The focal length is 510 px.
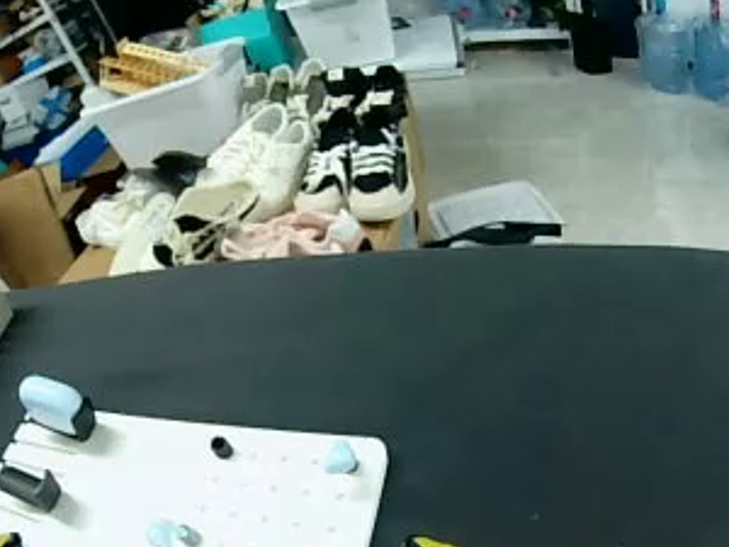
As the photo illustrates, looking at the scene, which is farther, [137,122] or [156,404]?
[137,122]

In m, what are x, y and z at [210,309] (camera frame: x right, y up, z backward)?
(-0.129, -0.030, -0.415)

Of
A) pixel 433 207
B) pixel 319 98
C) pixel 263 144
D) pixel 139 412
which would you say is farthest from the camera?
pixel 433 207

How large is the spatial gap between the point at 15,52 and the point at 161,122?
3.02 meters

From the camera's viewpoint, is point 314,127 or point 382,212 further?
point 314,127

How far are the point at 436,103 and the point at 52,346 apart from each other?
7.811 ft

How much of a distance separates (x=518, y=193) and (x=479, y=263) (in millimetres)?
1412

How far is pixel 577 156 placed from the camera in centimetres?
192.8

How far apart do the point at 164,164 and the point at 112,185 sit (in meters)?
1.15

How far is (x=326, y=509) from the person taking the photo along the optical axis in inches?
10.15

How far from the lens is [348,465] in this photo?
268 millimetres

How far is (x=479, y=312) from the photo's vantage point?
0.36 metres

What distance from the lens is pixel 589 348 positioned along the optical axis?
12.51 inches

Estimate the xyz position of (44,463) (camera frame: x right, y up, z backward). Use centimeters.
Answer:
(-23.3, -13.9, -30.7)

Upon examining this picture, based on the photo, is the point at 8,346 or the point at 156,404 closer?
the point at 156,404

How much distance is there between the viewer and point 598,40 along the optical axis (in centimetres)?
240.4

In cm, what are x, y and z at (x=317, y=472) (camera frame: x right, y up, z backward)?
(-2.4, -11.3, -27.7)

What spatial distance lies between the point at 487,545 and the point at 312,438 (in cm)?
12.2

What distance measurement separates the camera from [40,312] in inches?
18.77

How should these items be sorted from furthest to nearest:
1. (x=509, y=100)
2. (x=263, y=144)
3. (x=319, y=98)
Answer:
(x=509, y=100) → (x=319, y=98) → (x=263, y=144)

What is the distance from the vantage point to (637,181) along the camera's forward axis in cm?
174.8

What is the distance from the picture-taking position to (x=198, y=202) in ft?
2.78

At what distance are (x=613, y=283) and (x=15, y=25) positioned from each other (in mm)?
3984
